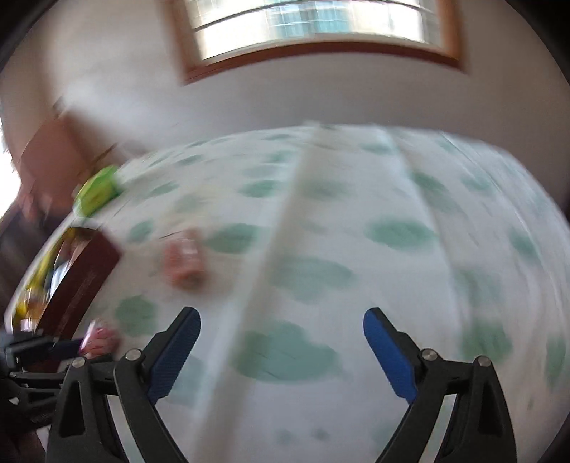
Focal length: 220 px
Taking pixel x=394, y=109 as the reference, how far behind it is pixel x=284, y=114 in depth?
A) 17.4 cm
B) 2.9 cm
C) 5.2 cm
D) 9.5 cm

A

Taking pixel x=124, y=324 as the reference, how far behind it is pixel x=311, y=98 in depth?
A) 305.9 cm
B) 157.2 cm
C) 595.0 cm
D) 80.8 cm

D

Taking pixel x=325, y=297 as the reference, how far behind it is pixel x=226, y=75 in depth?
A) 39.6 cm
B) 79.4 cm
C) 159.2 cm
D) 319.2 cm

B

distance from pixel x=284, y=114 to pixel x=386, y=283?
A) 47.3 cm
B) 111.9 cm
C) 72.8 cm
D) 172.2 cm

B

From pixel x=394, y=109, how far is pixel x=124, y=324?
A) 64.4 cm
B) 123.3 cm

B

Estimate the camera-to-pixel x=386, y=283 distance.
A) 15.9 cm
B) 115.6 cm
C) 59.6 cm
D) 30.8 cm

A

